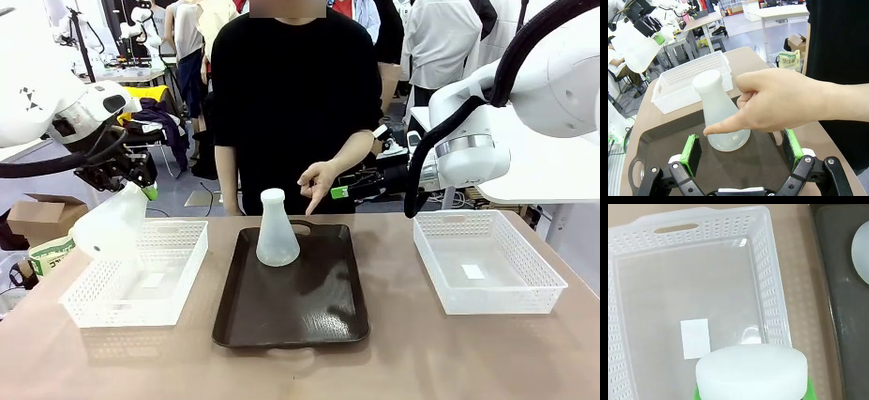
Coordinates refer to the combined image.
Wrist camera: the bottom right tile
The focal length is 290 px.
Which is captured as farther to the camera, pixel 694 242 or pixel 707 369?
pixel 694 242

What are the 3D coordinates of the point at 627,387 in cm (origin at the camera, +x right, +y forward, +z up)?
(-14.0, 34.0, -10.6)

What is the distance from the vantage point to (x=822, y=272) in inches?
14.58

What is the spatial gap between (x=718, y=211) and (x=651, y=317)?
6.25 inches

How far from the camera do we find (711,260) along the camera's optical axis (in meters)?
0.379

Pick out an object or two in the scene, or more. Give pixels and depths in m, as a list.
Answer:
- flask (750,381): 0.110 m

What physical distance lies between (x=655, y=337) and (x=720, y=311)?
9.0 cm

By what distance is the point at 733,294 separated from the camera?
0.379m

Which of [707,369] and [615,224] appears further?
[615,224]

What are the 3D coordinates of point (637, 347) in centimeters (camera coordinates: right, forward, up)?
(-13.1, 36.1, -5.7)

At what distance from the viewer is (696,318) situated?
1.220ft

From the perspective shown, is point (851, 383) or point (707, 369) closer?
point (707, 369)

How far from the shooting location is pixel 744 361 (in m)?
0.127

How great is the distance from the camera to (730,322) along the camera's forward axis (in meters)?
0.376

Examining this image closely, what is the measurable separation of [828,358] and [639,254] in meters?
0.290

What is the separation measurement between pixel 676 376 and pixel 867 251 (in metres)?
0.300

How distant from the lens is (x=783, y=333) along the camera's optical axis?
31.4cm

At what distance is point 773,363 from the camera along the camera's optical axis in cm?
12.3
